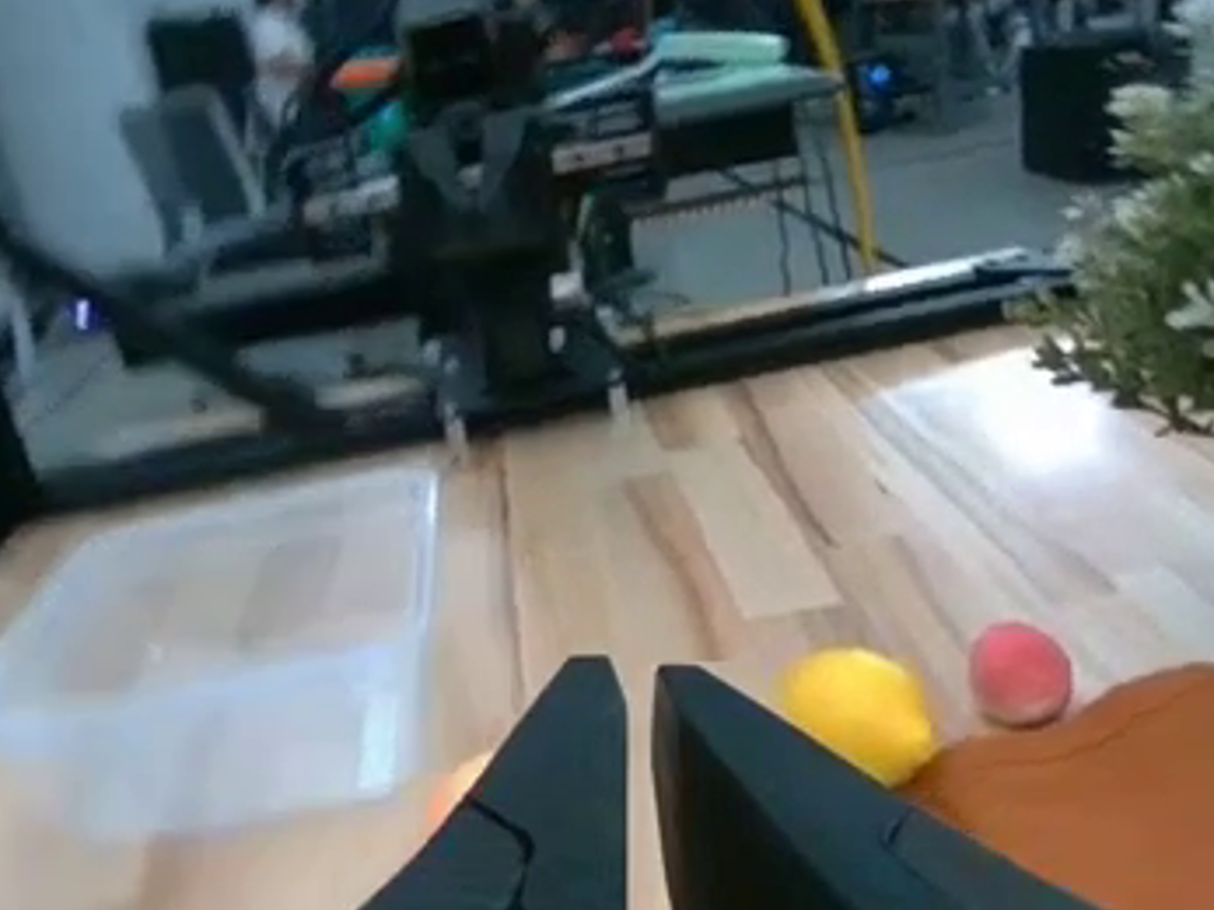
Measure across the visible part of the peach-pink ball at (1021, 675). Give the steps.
Actual size: about 3.1 cm
Edge pixels: (970, 675), (1072, 675)
Apparent size = 1072 - 970 = 102 px
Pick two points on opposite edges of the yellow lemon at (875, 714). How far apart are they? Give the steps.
Actual size: about 4.7 cm
Edge pixels: (798, 663), (932, 752)
Apparent size = sqrt((932 - 798)^2 + (752 - 663)^2) = 161 px
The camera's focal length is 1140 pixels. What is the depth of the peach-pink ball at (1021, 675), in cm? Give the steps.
Depth = focal length * actual size / apparent size = 1140 * 3.1 / 102 = 34.6 cm
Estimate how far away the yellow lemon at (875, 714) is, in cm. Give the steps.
Depth = focal length * actual size / apparent size = 1140 * 4.7 / 161 = 33.3 cm
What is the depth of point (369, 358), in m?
1.06
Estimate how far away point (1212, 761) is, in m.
0.33
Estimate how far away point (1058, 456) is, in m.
0.55
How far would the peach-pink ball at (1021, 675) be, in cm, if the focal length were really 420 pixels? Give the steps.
Depth = focal length * actual size / apparent size = 420 * 3.1 / 102 = 12.8 cm
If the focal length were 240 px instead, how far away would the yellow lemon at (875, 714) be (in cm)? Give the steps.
Depth = focal length * actual size / apparent size = 240 * 4.7 / 161 = 7.0 cm
